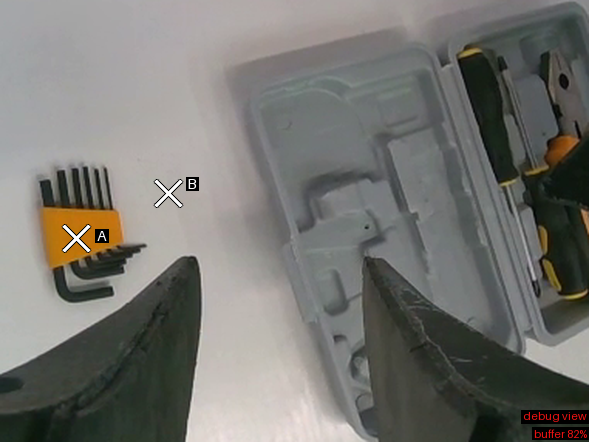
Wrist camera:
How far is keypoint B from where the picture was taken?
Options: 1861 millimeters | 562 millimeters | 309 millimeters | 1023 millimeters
309 millimeters
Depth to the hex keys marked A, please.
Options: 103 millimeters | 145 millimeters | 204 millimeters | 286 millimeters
286 millimeters
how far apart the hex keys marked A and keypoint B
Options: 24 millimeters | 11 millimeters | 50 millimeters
50 millimeters
